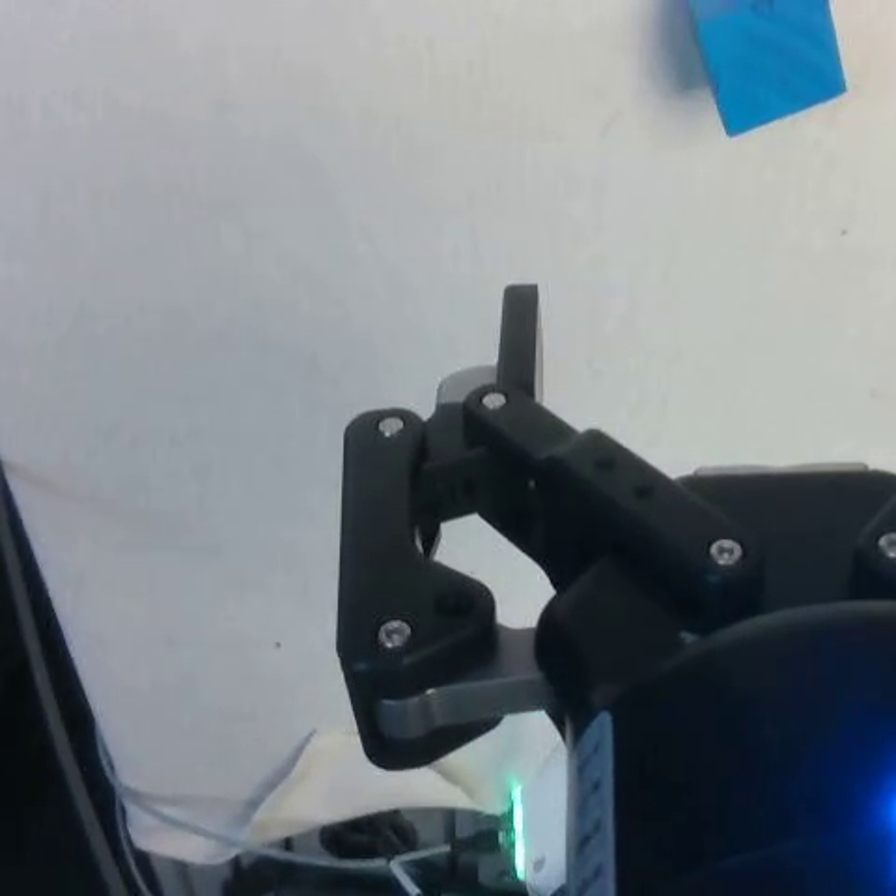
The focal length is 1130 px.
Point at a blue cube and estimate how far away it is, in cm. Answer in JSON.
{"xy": [770, 64], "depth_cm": 43.2}
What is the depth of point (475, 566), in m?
0.67
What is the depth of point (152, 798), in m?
0.80
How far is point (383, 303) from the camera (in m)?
0.55
